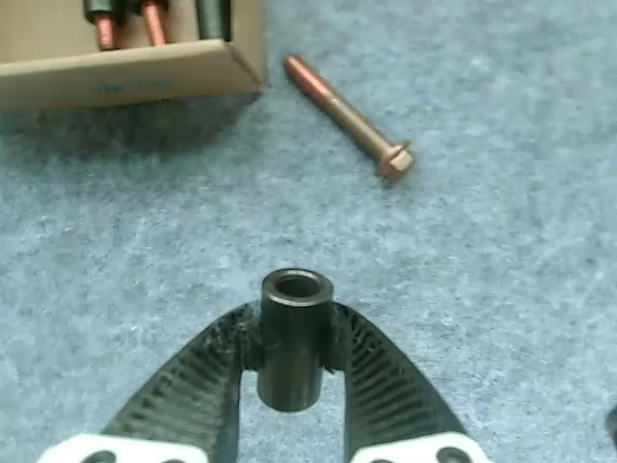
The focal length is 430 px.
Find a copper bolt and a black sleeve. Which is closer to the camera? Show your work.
Copper bolt: at (347, 116), depth ≈ 19.0 cm
Black sleeve: at (291, 371), depth ≈ 11.2 cm
Comparison: 11.2 < 19.0
Closer: black sleeve
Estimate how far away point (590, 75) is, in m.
0.182
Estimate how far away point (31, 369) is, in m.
0.229
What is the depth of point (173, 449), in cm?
7.2
